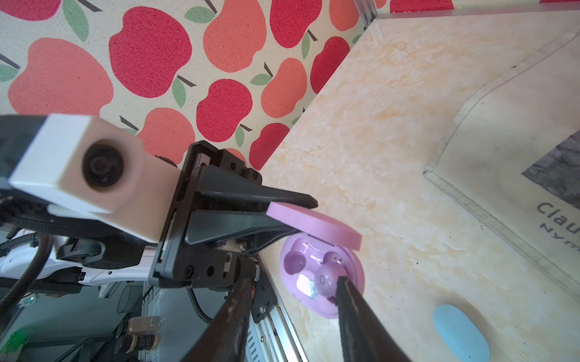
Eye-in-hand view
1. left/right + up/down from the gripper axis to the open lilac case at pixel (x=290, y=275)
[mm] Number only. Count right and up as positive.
[-1, -23]
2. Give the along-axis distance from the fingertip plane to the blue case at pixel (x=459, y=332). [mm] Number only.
81
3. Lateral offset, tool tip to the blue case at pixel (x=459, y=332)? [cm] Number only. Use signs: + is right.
20.5
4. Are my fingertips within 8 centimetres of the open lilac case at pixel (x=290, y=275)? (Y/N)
Y
